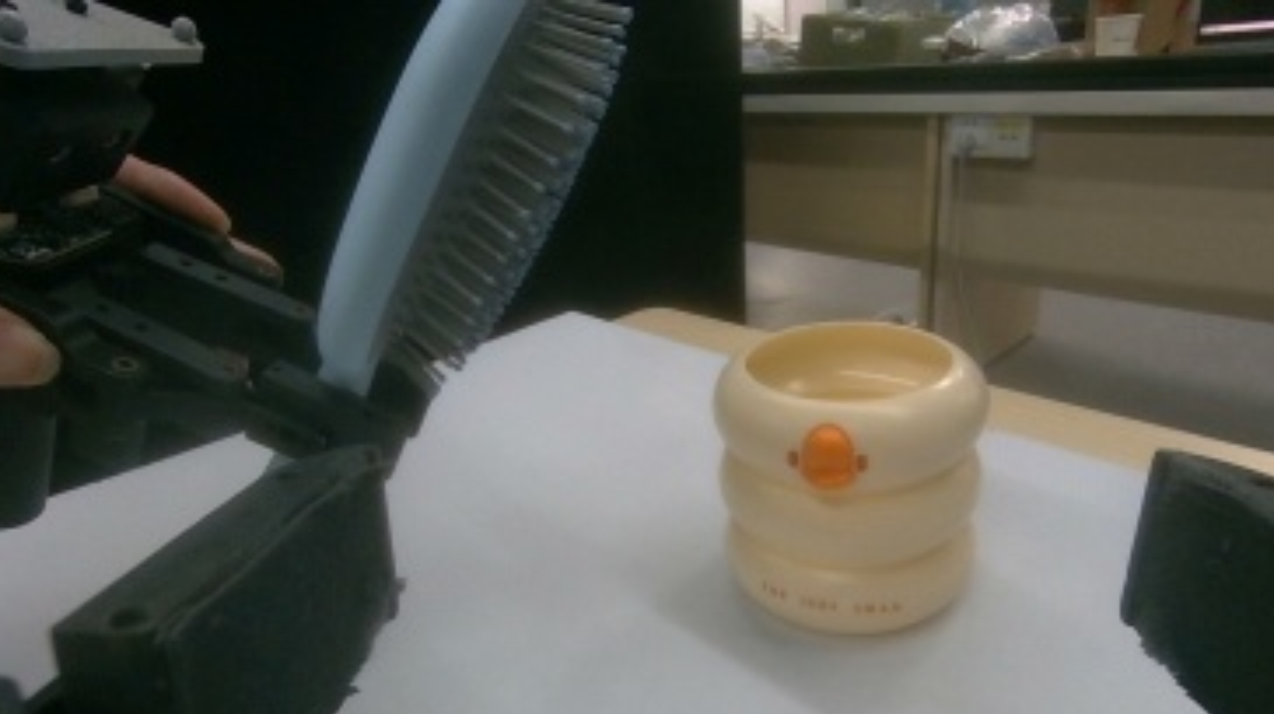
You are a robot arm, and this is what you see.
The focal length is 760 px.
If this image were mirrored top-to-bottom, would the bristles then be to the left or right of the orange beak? left
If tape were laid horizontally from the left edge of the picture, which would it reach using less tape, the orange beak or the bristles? the bristles
